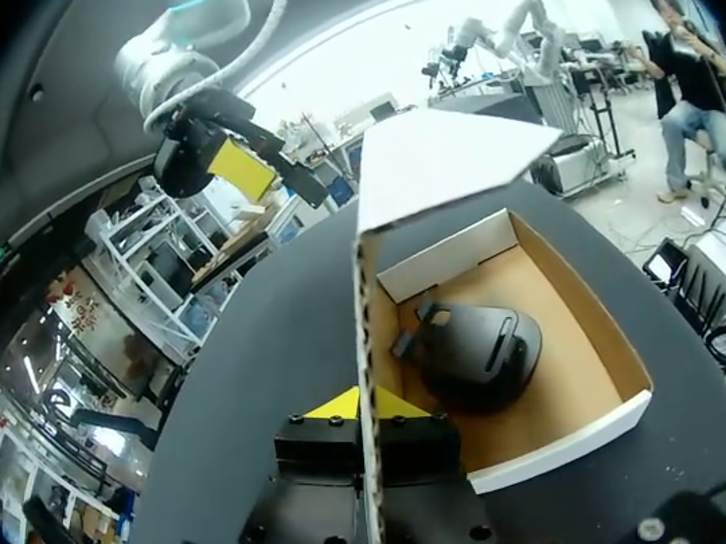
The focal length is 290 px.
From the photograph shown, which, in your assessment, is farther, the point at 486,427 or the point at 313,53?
the point at 313,53

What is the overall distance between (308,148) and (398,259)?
14.912 feet

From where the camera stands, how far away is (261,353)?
384 millimetres

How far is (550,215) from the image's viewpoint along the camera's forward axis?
0.260 meters

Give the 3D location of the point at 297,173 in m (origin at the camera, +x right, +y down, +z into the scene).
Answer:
(-0.061, -0.093, 0.250)

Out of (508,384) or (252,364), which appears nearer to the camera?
(508,384)

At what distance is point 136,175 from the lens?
3.028 m

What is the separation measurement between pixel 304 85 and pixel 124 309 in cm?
403.9

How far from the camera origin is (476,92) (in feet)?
10.204

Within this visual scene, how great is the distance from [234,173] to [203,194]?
3842 mm

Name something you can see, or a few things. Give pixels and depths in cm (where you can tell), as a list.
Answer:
- stand (477, 351): 16.0 cm
- lid (441, 160)
- box (569, 431)

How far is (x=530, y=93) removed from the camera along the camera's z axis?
1403mm

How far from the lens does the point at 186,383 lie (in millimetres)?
473

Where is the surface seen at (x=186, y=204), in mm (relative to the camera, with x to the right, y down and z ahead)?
(-2334, -927, 3156)

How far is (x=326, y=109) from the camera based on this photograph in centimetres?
398.1

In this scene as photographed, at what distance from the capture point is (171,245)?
102.80 inches

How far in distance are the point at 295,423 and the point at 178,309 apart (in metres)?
2.986

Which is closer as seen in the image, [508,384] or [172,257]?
[508,384]
